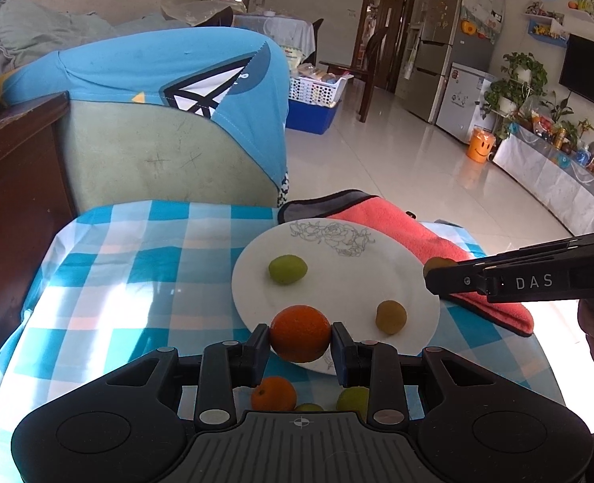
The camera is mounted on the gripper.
[request] how far the spot at pixel (345, 145) from the spot at pixel (236, 237)
In metres, please. Leave out the unit.
[reply] 1.46
[request] For this image, determine the depth of the spot at pixel (345, 145). In metres, please. Leave out the unit.
[reply] 1.65
[request] Ranking the spot at pixel (236, 237) and the spot at pixel (405, 193) by distance from the camera, which comes out farther?
[reply] spot at pixel (405, 193)
[request] the depth at the spot at pixel (449, 39), in metres? Leave out the unit.
[reply] 2.15
[request] Tell me how much more distant the spot at pixel (231, 190) is than the spot at pixel (160, 472). In metres, please. Leave out the unit.
[reply] 0.36
[request] what depth is the spot at pixel (518, 228) at
In metres, please. Leave out the unit.
[reply] 1.26
[request] Find the distance between the spot at pixel (231, 190) and the spot at pixel (449, 39). In metres, please. Leave out the unit.
[reply] 3.06
